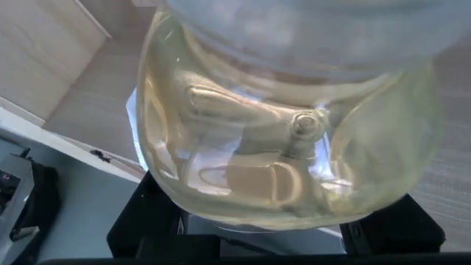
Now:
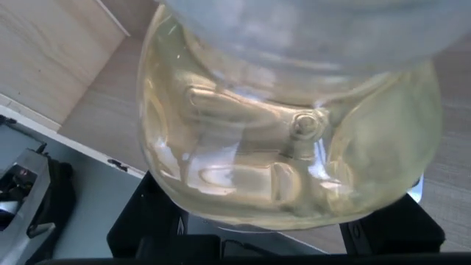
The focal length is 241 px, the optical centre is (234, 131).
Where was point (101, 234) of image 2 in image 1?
[87, 235]
